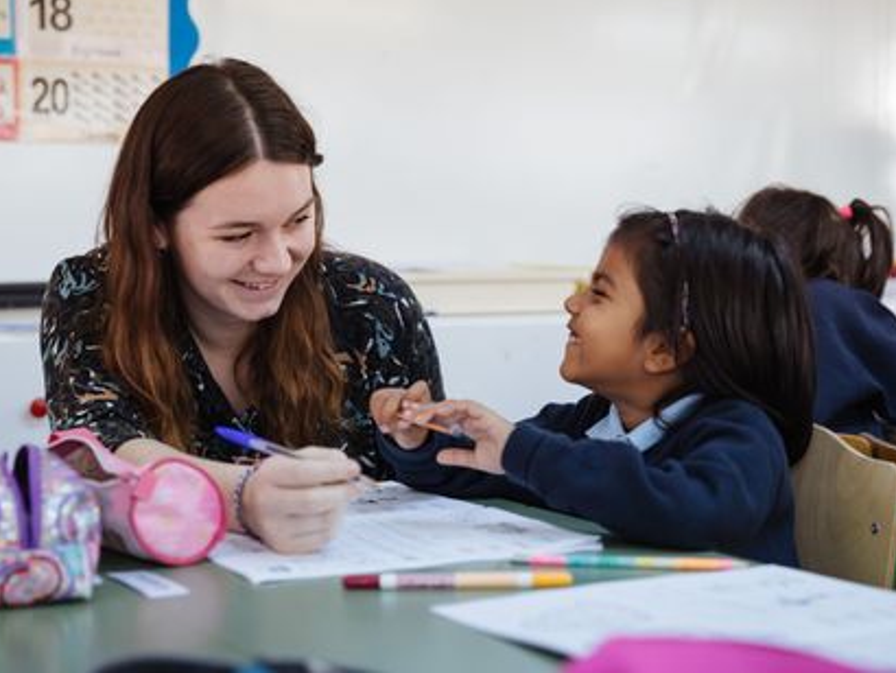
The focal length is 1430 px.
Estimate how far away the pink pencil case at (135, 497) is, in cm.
118.7
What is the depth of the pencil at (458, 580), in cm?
109.4
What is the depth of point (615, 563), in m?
1.157
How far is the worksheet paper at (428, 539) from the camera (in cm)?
128.2
